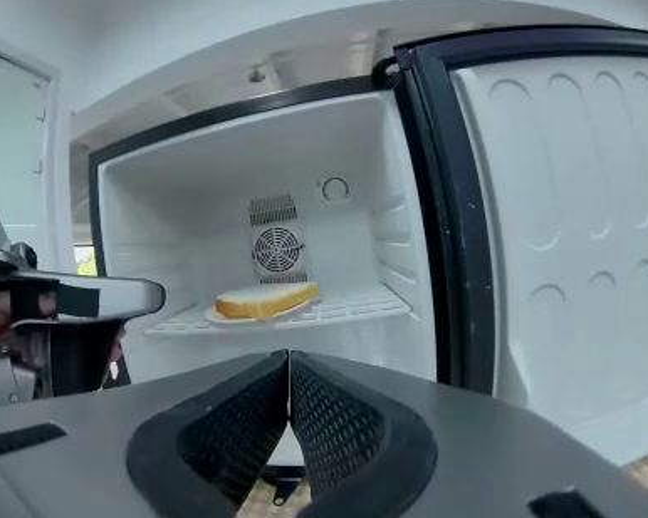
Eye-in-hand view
Euclidean distance the surface at 460,146 to the bread at 267,299 (inches):
10
far object the surface at 422,191 vs the bread at 267,299:
bread at 267,299
distance from camera to the surface at 140,195 (inches):
12
camera depth of the surface at 314,247 (inches):
18
estimated depth of the surface at 366,287 (inches):
17
